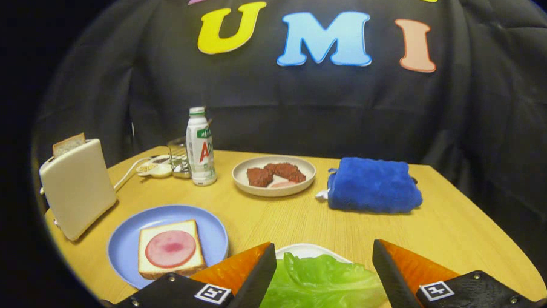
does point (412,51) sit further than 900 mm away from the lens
No.
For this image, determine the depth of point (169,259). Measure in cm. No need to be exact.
Its depth is about 19 cm.
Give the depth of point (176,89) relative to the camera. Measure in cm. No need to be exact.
Depth: 82 cm.
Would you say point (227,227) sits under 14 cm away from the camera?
No.
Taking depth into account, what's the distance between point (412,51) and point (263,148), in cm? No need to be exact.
roughly 77 cm
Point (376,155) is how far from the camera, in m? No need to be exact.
Approximately 0.71 m.
